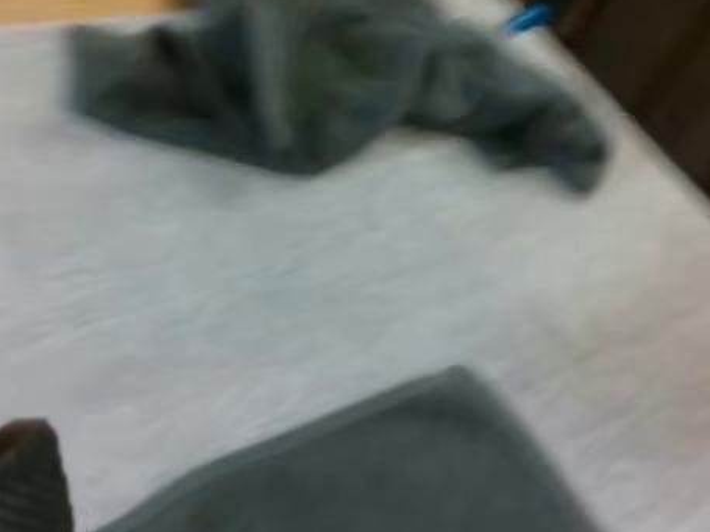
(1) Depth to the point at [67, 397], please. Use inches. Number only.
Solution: 14.6
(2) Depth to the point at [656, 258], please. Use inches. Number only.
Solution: 22.4
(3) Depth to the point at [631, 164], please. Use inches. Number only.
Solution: 24.6
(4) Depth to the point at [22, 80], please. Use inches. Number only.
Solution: 18.2
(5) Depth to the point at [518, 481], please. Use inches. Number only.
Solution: 16.6
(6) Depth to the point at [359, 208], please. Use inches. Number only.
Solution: 19.5
